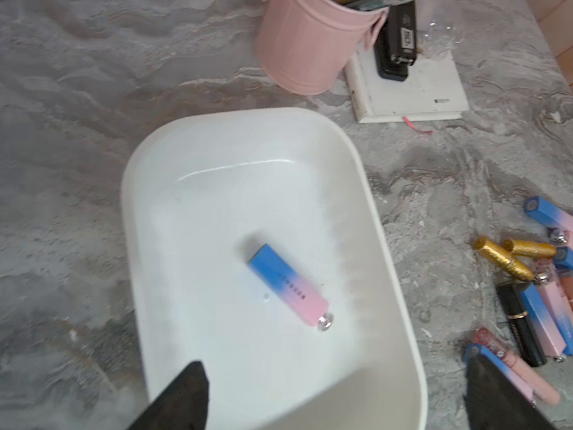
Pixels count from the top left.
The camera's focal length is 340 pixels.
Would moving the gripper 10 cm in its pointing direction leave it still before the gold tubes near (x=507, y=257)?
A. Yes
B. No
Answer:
A
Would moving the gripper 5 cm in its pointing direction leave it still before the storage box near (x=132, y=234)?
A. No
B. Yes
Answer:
B
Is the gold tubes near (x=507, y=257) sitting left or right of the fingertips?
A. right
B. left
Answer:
A
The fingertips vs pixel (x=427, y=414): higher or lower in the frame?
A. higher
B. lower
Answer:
A
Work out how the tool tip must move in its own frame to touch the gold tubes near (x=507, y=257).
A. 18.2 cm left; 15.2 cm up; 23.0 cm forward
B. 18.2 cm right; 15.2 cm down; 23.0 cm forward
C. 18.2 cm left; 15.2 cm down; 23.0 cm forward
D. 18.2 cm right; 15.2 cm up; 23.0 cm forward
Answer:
B
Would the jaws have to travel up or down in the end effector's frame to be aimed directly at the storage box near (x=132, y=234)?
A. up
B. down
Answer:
B
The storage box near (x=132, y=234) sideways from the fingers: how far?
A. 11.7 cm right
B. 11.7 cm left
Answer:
B
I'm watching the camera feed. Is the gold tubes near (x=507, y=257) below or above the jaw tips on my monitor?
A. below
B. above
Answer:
B
